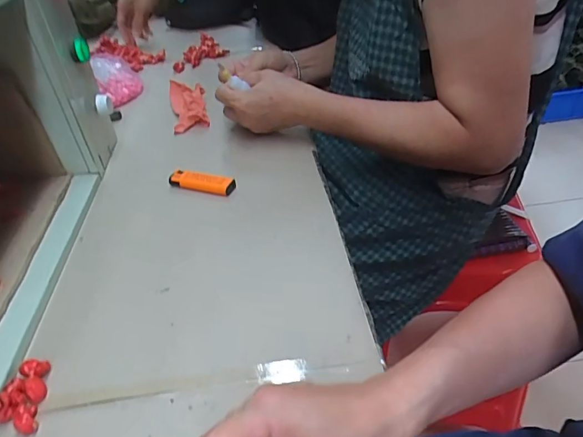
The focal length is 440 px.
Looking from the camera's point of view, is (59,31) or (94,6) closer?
(59,31)

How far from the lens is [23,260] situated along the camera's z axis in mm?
430

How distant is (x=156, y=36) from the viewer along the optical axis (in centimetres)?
97.4

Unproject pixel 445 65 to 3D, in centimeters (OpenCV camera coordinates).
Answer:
(16.2, -16.2, 46.8)

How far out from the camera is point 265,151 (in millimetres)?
593

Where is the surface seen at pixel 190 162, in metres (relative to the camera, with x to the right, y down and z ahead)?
(-0.129, -0.072, 0.569)

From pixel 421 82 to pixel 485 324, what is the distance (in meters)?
0.339

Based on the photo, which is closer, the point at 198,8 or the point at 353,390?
the point at 353,390

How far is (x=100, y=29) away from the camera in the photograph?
3.369 ft

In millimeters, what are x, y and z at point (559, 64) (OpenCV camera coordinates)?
(319, -183, 529)

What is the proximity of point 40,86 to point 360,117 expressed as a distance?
13.90 inches

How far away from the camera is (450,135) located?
1.583ft

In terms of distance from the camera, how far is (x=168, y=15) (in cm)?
111.9

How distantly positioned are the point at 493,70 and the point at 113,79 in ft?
1.893

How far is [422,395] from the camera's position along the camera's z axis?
259 millimetres

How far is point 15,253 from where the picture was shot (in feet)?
1.418

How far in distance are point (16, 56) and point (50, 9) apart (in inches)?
2.56

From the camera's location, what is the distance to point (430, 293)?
2.399 ft

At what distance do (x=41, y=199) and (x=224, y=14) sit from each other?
0.687 meters

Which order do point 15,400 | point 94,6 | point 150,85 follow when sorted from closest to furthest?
1. point 15,400
2. point 150,85
3. point 94,6

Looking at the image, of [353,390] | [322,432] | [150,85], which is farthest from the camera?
[150,85]

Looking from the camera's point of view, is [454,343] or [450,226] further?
[450,226]

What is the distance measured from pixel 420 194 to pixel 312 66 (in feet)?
0.911
